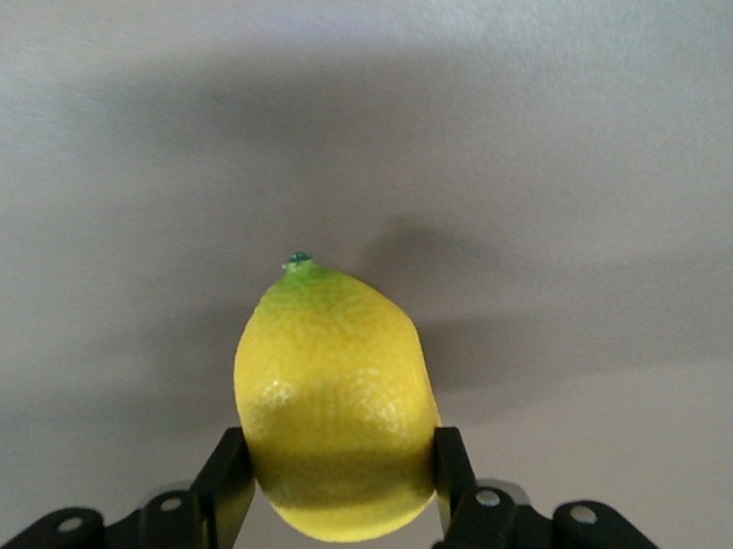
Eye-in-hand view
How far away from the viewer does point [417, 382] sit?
It's roughly 15.1 cm from the lens.
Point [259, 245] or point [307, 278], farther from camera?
Point [259, 245].
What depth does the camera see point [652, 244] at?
About 18.2 cm.
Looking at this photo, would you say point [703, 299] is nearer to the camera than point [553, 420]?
Yes
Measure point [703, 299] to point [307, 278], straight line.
Roughly 14.9 cm in a straight line.
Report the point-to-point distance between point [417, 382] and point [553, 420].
Best guess: 10.0 cm.
